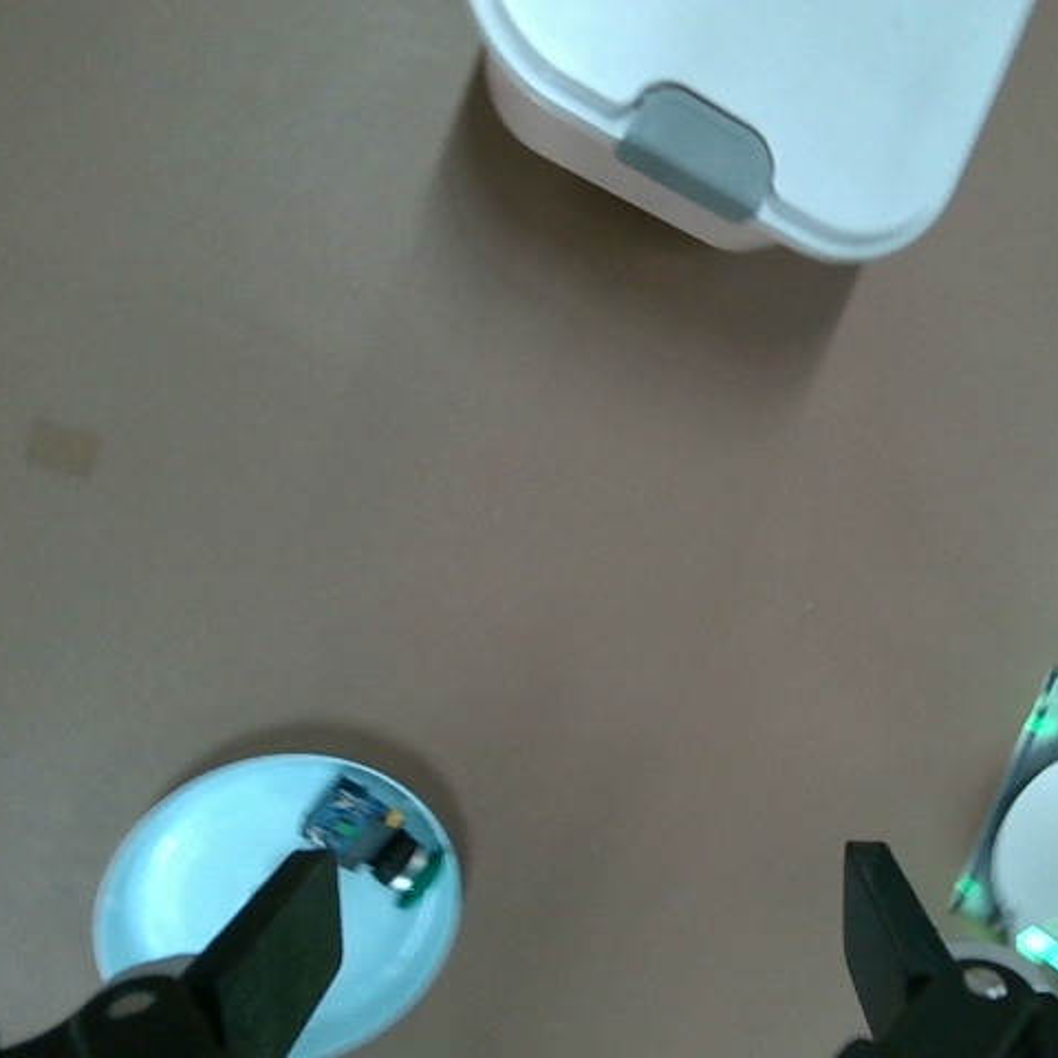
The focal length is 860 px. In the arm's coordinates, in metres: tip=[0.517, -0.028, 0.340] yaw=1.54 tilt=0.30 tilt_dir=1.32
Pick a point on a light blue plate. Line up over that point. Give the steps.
Light blue plate: pixel (214, 838)
Where the gripper would land: (461, 562)
Error right in the image ≈ -0.142 m
Error up in the image ≈ -0.145 m
Image right, in the arm's axes = (cos(yaw), sin(yaw)) = (cos(1.54), sin(1.54)) = (0.031, 1.000)
Image up, in the arm's axes = (-sin(yaw), cos(yaw)) = (-1.000, 0.031)
Move = error right * image right + error up * image up = -0.142 * (0.031, 1.000) + (-0.145) * (-1.000, 0.031) = (0.141, -0.146) m
Target = tip + move = (0.517, -0.028) + (0.141, -0.146) = (0.658, -0.174) m
Length of the move = sqrt(0.141^2 + (-0.146)^2) = 0.203 m
Already lined up (within 0.02 m)? 0.203 >= 0.02, so no
